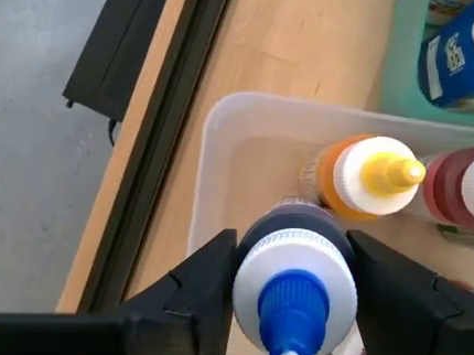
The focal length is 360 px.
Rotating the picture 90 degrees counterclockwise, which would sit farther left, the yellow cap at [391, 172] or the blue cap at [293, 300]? the yellow cap
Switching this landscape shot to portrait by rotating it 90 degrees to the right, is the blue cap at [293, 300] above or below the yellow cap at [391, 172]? above
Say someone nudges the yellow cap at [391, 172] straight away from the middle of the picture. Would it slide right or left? right
